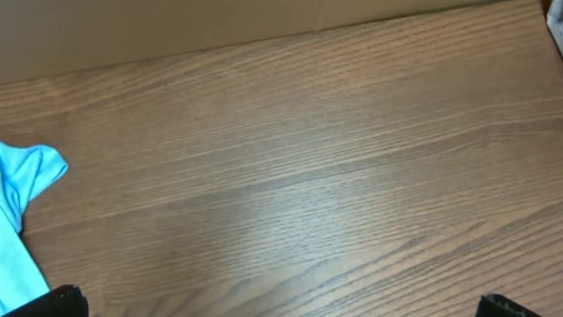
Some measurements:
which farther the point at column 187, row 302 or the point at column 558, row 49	The point at column 558, row 49.
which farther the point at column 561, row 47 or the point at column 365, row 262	The point at column 561, row 47.
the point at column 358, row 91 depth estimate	468 mm.
